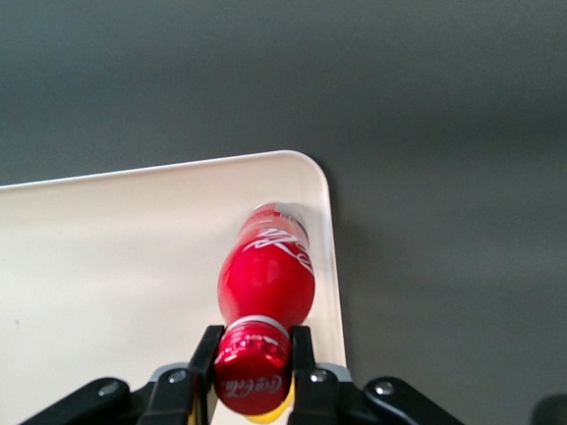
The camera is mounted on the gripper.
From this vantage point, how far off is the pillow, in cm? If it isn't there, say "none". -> none
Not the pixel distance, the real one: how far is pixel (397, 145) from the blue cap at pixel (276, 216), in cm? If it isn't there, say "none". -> none
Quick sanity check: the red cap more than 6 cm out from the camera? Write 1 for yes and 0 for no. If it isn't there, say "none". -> 1
